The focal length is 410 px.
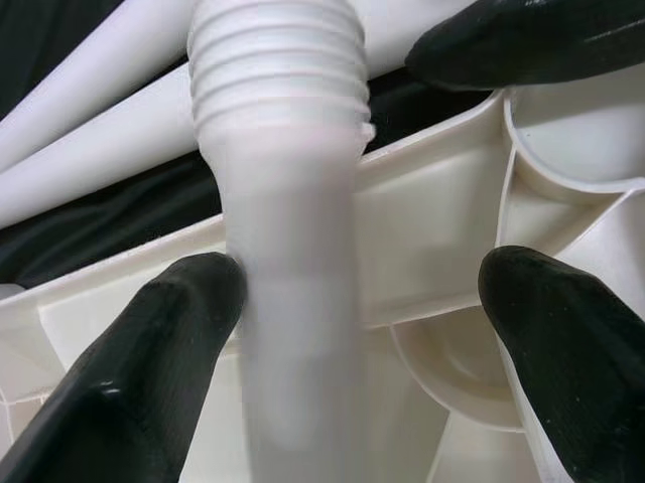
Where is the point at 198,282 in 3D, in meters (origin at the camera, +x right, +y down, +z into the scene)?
(-0.025, 0.008, 0.079)

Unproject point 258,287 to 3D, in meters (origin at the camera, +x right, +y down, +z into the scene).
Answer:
(-0.016, 0.011, 0.096)

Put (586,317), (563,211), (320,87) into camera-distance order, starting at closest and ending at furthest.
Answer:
(586,317) → (320,87) → (563,211)

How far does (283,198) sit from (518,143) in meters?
0.067

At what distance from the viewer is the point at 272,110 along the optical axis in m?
0.087

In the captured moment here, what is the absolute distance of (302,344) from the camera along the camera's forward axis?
9.4 centimetres

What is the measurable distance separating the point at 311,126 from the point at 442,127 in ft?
0.165

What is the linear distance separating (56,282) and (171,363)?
0.212 meters

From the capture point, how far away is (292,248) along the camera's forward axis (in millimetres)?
94

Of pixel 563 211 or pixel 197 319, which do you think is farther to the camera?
pixel 563 211

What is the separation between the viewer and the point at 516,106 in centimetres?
11.3

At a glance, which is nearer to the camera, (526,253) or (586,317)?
(586,317)

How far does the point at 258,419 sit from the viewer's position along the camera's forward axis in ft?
0.319

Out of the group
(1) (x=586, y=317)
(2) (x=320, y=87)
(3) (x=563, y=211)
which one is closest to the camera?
(1) (x=586, y=317)

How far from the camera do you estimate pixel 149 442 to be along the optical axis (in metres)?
0.060

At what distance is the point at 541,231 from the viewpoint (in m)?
0.125

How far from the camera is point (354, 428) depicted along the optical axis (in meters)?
0.101

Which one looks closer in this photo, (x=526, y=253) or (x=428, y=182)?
(x=526, y=253)

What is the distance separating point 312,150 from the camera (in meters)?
0.091

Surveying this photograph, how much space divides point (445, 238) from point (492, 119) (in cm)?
4.1

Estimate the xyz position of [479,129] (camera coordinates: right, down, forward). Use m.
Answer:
(0.044, -0.033, 0.119)
